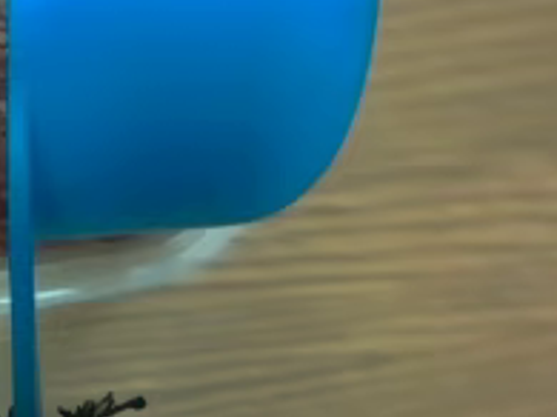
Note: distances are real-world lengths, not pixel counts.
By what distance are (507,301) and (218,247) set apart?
0.406 ft

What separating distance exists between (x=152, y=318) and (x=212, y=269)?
3.1 cm

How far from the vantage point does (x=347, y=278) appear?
39.7cm

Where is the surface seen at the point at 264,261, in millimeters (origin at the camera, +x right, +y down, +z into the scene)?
(-7, 21, 386)

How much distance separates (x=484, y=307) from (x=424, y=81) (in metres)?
0.096

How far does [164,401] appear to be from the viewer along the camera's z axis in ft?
1.233

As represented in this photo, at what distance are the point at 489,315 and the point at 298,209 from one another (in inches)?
3.62

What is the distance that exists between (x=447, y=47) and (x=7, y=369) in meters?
0.224

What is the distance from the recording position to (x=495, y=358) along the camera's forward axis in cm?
41.8

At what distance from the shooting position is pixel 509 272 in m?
0.419

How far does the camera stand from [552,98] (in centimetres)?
42.2

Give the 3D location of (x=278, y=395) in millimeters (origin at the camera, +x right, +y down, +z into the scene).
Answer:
(-2, 75, 390)

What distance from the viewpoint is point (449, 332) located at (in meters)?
0.411

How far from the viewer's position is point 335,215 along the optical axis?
395 millimetres

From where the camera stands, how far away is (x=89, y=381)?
14.43 inches

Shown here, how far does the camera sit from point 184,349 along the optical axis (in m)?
0.378

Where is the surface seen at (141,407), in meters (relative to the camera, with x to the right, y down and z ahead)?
(-0.055, 0.079, 0.373)
